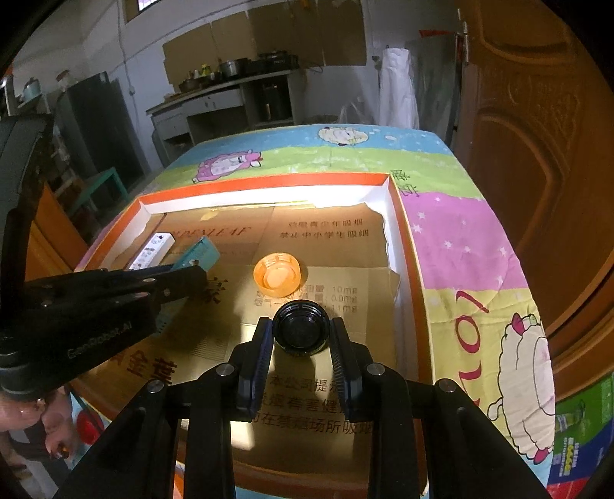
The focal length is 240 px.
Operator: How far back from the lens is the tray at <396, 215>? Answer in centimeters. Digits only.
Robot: 17
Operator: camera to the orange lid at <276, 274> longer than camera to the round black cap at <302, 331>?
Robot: yes
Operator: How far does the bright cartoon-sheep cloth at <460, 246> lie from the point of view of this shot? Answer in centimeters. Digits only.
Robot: 17
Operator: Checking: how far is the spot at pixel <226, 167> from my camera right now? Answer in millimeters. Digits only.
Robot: 331
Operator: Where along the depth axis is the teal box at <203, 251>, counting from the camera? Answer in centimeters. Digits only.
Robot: 17
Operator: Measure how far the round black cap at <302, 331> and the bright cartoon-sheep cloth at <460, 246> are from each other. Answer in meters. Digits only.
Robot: 0.16
